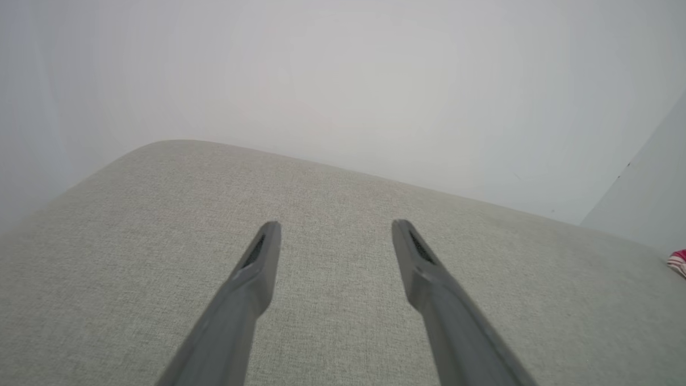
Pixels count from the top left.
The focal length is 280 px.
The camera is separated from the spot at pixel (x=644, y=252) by 0.517 meters.
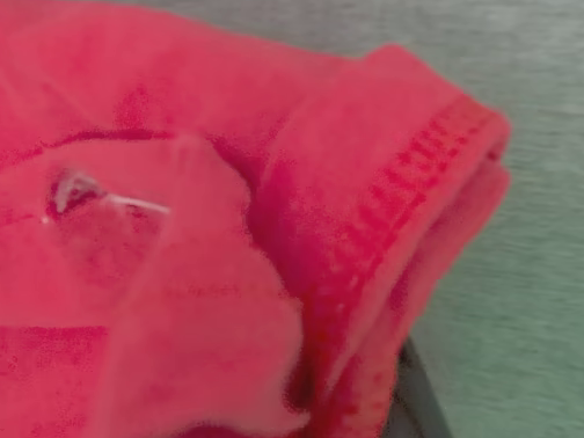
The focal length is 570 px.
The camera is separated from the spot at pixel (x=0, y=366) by 0.151 meters.
